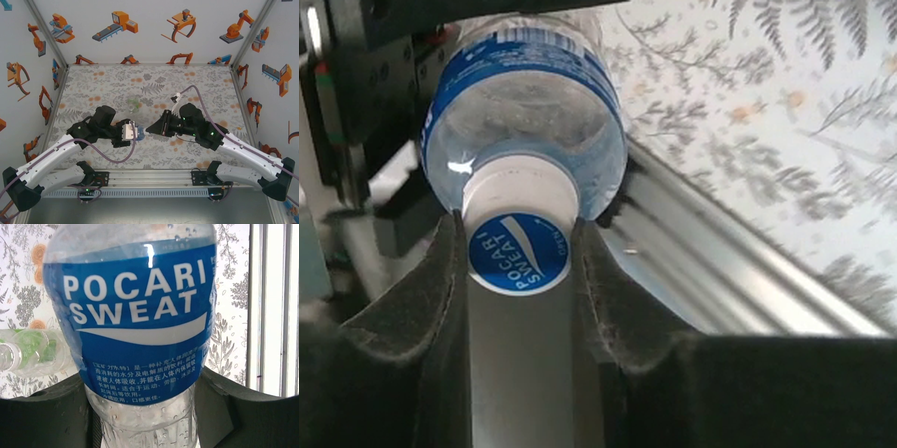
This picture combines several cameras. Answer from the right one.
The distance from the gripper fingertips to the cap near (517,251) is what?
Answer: 0.010 metres.
